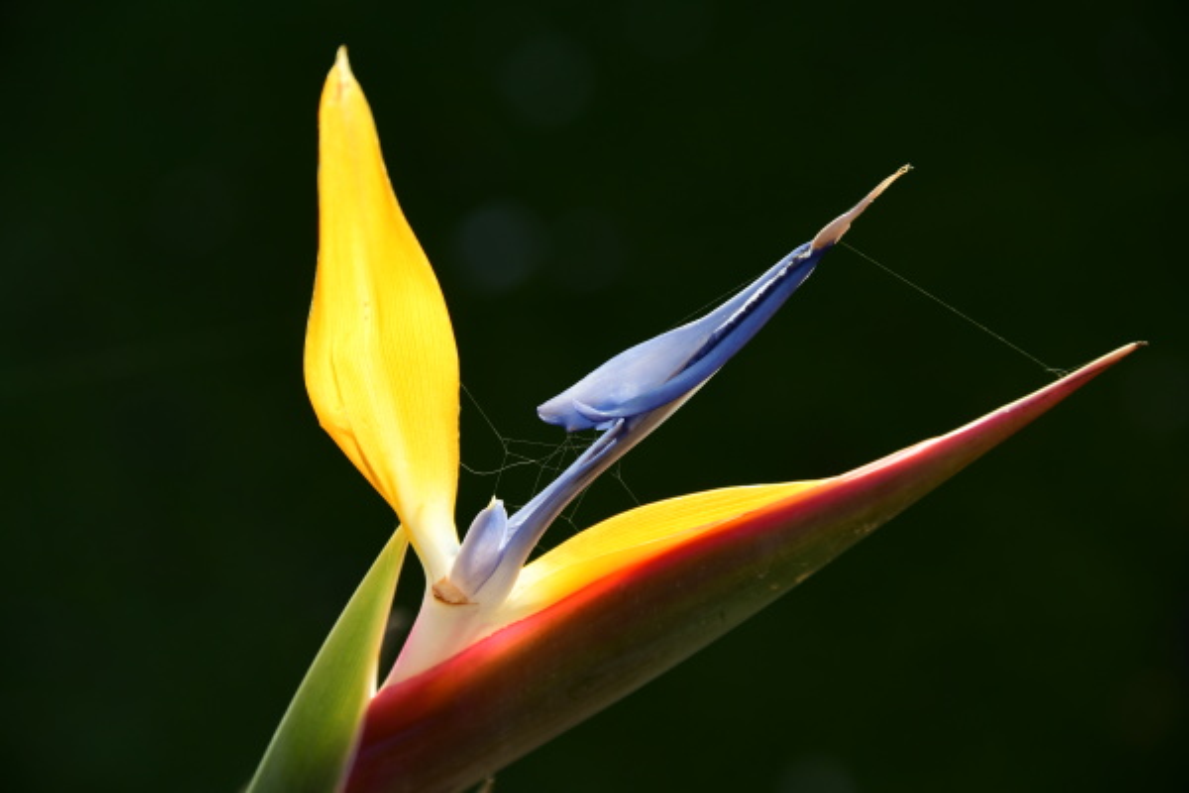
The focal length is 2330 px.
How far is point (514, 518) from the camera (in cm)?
42.4
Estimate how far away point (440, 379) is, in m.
0.426
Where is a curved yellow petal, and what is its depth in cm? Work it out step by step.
Location: (381, 332)
Edge pixels: (341, 50), (432, 577)
Span in the image = √((432 - 341)² + (577 - 50)²) = 535 px
True span ≈ 9.7 cm
Depth = focal length · true span / span in the image = 2330 · 9.7 / 535 = 42.2 cm
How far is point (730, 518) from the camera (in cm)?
40.9
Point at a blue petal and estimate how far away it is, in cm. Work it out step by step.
Location: (678, 353)
Edge pixels: (549, 423), (829, 246)
Span in the image = √((829 - 549)² + (423 - 246)²) = 331 px
True span ≈ 5.8 cm
Depth = focal length · true span / span in the image = 2330 · 5.8 / 331 = 40.8 cm
